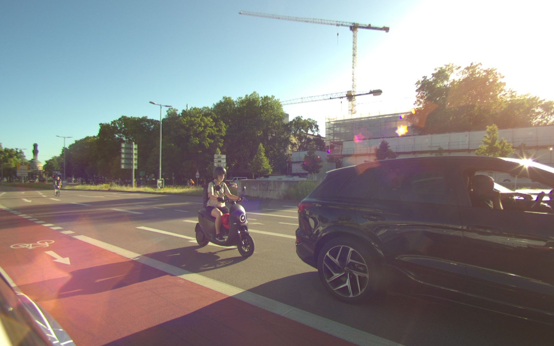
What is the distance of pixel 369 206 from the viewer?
3.09 metres

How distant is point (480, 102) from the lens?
4712 centimetres

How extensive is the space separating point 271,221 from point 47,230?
6557mm

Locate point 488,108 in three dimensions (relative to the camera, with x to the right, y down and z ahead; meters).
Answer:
(33.53, -9.95, 46.54)

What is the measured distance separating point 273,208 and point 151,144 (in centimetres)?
7034

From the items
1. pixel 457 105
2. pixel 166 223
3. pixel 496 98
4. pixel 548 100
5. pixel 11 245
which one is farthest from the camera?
pixel 548 100

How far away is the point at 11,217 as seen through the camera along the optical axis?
37.7 ft

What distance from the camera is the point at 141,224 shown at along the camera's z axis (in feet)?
30.8

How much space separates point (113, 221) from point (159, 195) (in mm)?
14255

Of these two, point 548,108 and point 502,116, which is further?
point 548,108

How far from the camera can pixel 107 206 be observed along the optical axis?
15.7 m

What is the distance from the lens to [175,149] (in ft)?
192

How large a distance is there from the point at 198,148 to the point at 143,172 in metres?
13.5

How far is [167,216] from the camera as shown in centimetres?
1091

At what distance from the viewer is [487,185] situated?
127 inches

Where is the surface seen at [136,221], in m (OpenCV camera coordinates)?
(-4.84, 1.62, 9.91)

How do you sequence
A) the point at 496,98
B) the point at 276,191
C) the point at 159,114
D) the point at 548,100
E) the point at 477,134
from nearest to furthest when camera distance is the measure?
the point at 276,191 < the point at 159,114 < the point at 477,134 < the point at 496,98 < the point at 548,100

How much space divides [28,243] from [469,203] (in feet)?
28.5

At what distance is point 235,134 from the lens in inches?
3059

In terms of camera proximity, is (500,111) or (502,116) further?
(500,111)

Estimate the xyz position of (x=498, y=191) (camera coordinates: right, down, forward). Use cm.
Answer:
(253, 20, 336)

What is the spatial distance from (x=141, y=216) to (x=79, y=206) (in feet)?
23.3

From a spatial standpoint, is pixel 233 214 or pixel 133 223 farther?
pixel 133 223
